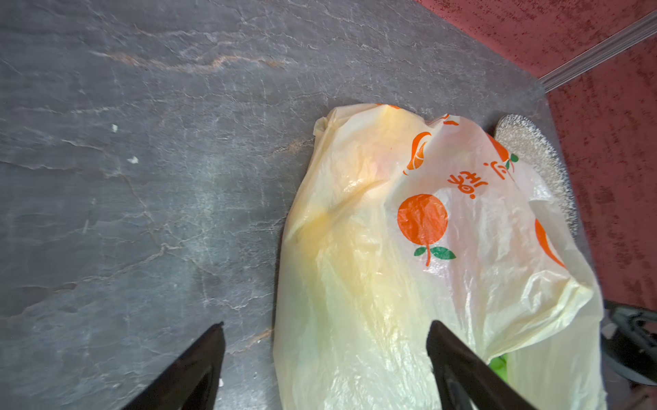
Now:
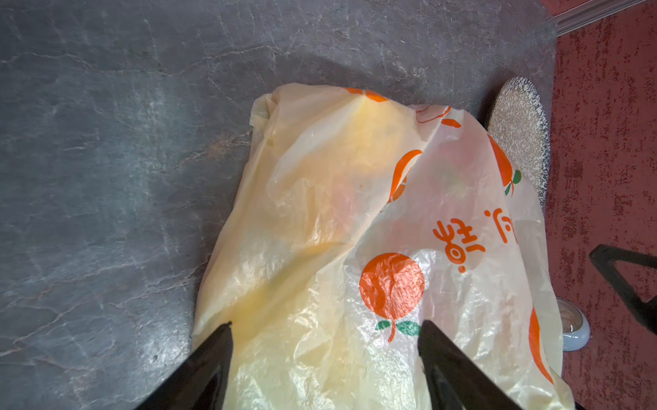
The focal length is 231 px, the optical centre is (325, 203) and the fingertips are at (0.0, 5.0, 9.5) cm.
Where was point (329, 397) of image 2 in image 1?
[383, 276]
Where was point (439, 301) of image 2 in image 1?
[460, 225]
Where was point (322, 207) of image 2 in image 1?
[367, 157]
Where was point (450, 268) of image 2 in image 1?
[464, 198]
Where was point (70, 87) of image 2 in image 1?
[225, 109]
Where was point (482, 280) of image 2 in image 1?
[490, 202]
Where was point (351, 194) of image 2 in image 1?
[385, 152]
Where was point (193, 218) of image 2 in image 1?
[279, 186]
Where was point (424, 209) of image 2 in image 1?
[439, 170]
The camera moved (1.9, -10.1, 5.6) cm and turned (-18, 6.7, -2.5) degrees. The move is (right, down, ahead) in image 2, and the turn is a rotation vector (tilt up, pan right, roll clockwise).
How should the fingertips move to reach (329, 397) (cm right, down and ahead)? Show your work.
Same point in image 1: (383, 276)
Lens distortion: small
With the camera's turn undone = (383, 276) rotated by (18, -6.7, 2.5) degrees = (351, 202)
Disparity in y = 202 - 397 = -195 px
Pixels from centre = 202 - 203 = -1 px
Depth = (focal length * move down - pixels from centre * move ahead) / disparity = (231 * (-10.1) - (-1) * 5.6) / (-195) = (-2333.1 - (-5.6)) / (-195) = -2327.5 / (-195) = 11.9 cm
Right of the camera ~ 0.2 cm
Down from the camera ~ 9.4 cm
From the fingertips = (right, down, depth) - fingertips = (0.2, 9.4, 11.9) - (0.0, 5.0, 9.5) = (0.2, 4.4, 2.4) cm
Between the fingers? no
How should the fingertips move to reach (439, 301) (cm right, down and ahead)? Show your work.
Same point in image 1: (460, 225)
Lens distortion: small
With the camera's turn undone = (460, 225) rotated by (18, -6.7, 2.5) degrees = (428, 157)
Disparity in y = 157 - 301 = -144 px
Pixels from centre = 157 - 203 = -46 px
Depth = (focal length * move down - pixels from centre * move ahead) / disparity = (231 * (-10.1) - (-46) * 5.6) / (-144) = (-2333.1 - (-257.6)) / (-144) = -2075.5 / (-144) = 14.4 cm
Right of the camera ~ 7.1 cm
Down from the camera ~ 5.7 cm
From the fingertips = (right, down, depth) - fingertips = (7.1, 5.7, 14.4) - (0.0, 5.0, 9.5) = (7.1, 0.7, 4.9) cm
Between the fingers? no
